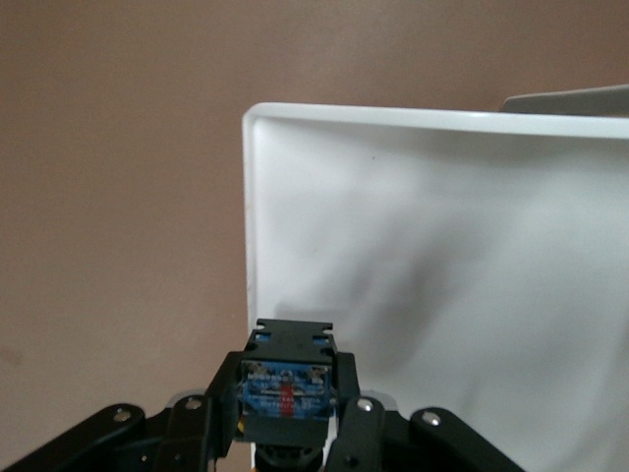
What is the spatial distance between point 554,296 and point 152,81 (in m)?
0.375

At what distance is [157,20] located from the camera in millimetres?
346

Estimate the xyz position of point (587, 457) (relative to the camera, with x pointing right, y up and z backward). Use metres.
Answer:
(0.147, -0.120, -0.205)

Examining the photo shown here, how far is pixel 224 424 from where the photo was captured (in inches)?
5.01

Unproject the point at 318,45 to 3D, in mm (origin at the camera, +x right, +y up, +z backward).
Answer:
(2, 173, -341)

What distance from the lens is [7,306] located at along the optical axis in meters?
0.472

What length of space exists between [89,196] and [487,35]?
0.425 metres

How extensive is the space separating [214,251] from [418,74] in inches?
10.74

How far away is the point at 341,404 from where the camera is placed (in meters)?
0.122

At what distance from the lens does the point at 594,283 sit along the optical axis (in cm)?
17.8

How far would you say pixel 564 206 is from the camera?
169mm

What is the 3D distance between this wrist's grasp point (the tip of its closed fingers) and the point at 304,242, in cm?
6.0

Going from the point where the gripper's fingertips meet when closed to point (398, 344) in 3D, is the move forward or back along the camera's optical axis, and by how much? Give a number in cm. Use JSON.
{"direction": "forward", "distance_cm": 3.5}

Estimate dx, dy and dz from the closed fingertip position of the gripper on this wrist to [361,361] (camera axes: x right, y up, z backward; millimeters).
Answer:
(34, -6, -37)

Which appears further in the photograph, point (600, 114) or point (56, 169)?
point (56, 169)

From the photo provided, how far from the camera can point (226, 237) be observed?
1.356ft

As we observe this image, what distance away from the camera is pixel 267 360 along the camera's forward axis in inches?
5.59

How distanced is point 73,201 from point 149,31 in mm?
200

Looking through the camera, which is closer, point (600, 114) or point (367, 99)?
point (600, 114)

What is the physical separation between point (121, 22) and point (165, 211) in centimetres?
18.3

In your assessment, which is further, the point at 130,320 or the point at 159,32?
the point at 130,320

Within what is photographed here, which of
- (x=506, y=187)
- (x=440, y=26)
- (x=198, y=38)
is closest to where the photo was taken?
(x=506, y=187)

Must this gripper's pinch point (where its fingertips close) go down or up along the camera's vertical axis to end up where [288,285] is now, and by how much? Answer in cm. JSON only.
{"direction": "up", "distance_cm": 3.6}

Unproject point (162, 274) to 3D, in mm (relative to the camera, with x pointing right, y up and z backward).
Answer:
(-178, -43, -436)

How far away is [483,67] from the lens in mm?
335

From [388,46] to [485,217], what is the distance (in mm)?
229

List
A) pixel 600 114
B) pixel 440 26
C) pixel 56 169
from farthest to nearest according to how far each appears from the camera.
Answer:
pixel 56 169, pixel 440 26, pixel 600 114
